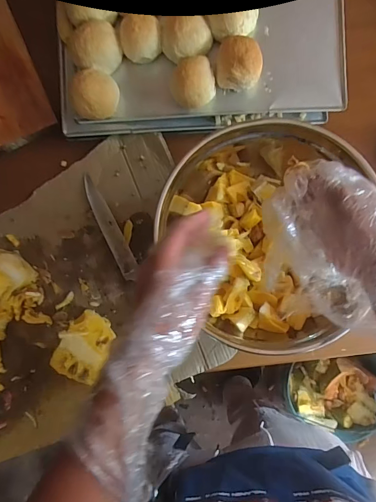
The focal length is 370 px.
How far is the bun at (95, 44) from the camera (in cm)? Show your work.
Opposite edges: (67, 48), (120, 48)
Physical size: about 8.6 cm
Size in pixels = 120 - 67 = 53 px
Depth = focal length * physical size / size in pixels = 370 * 8.6 / 53 = 60.0 cm
